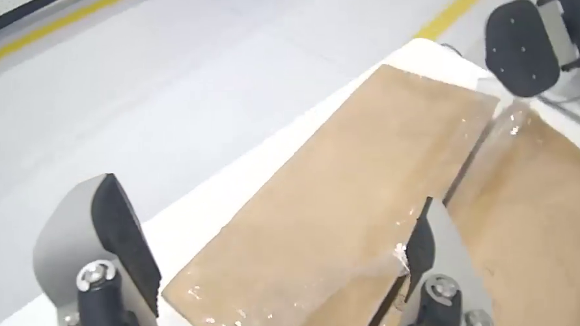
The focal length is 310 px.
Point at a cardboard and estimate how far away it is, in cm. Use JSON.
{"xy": [287, 287], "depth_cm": 20.0}
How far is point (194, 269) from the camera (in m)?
0.210
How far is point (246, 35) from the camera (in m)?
1.630
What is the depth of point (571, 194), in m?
0.231
